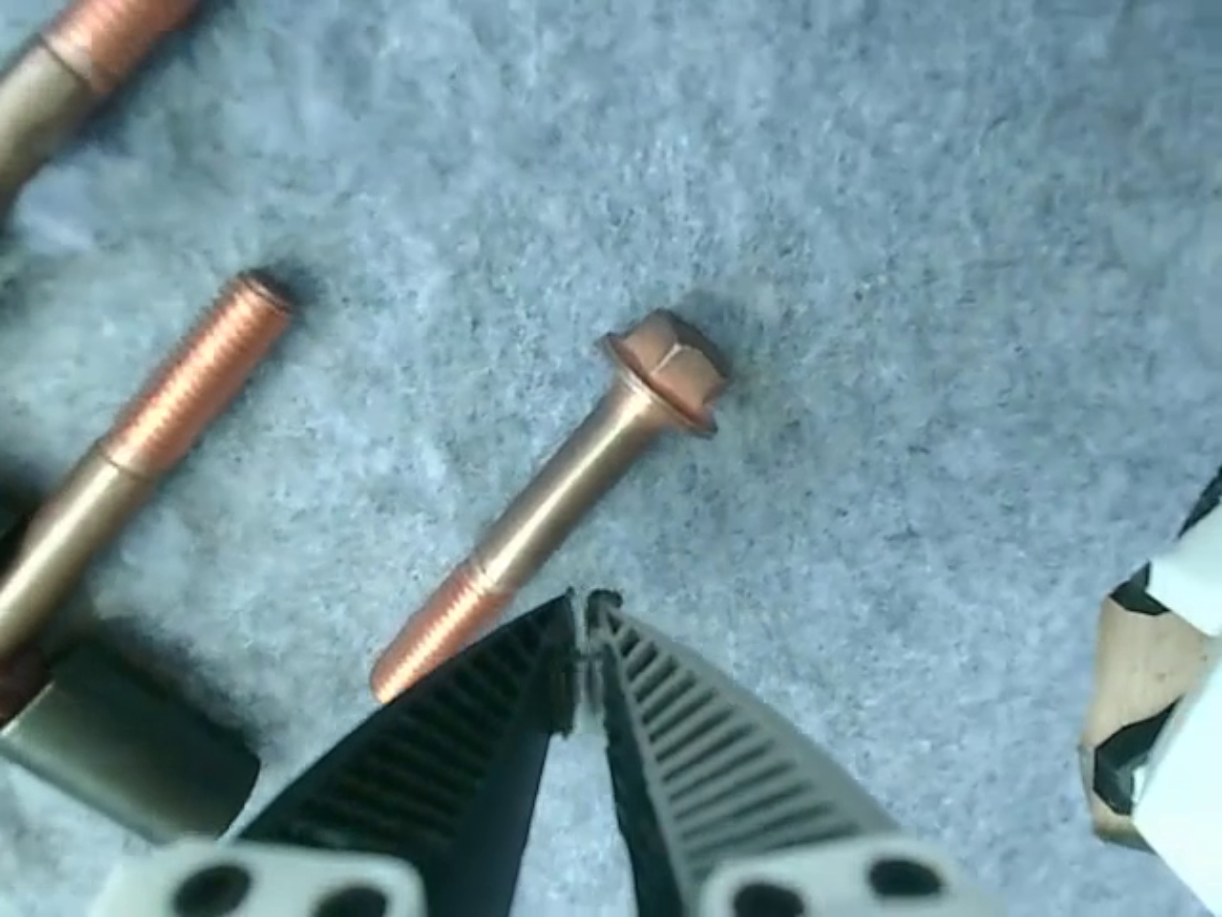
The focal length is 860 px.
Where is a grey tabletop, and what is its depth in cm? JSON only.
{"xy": [919, 287], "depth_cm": 12.9}
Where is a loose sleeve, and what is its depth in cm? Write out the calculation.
Pixel: (113, 755)
Edges: (40, 690), (232, 820)
Apparent size = √((232 − 40)² + (820 − 690)²) = 232 px
Actual size ≈ 3.5 cm
Depth = focal length × actual size ÷ apparent size = 860 × 3.5 ÷ 232 = 13.0 cm
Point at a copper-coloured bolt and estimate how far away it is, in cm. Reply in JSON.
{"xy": [554, 497], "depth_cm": 12.4}
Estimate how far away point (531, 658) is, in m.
0.11
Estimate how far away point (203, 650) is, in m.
0.14
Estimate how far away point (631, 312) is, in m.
0.12
